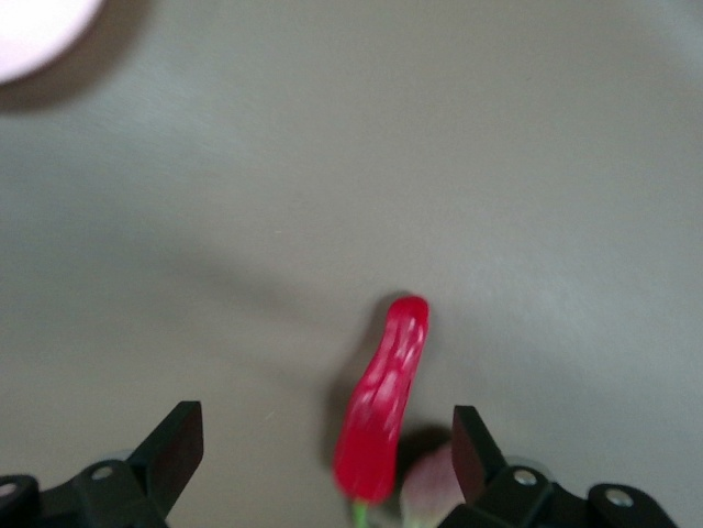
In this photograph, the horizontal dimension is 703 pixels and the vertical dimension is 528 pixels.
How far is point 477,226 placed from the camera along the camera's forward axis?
10.99 inches

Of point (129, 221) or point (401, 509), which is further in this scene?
point (401, 509)

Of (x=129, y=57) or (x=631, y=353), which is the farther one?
(x=631, y=353)

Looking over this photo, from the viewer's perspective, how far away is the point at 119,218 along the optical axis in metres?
0.268

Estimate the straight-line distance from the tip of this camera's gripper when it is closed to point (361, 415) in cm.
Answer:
9.7

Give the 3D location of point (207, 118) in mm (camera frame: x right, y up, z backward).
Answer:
(-92, 94, -265)

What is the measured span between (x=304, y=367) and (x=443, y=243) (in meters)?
0.123

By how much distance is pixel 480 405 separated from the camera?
291 millimetres

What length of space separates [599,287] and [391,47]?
208 mm

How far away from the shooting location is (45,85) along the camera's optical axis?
10.12 inches

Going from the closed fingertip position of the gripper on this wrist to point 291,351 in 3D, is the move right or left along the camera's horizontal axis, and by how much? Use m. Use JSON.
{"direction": "left", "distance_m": 0.032}

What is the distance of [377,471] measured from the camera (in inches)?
10.20

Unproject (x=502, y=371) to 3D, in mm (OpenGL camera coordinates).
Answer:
(100, -70, -289)

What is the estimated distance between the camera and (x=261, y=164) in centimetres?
26.9

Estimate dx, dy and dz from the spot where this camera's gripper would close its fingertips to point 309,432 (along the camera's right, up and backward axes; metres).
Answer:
(-0.021, -0.049, -0.124)

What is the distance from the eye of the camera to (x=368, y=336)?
283 millimetres

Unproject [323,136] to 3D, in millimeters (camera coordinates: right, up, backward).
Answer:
(-20, 83, -269)

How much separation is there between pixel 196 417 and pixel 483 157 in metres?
0.226

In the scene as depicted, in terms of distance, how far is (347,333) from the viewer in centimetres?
28.3

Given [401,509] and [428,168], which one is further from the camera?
[401,509]

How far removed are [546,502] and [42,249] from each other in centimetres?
30.4

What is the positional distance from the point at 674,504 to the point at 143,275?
401 mm

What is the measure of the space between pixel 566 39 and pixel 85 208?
32.5 cm

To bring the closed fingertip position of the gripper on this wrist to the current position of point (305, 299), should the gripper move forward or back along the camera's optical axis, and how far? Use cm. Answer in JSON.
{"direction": "forward", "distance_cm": 11.5}

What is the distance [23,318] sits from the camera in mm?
272
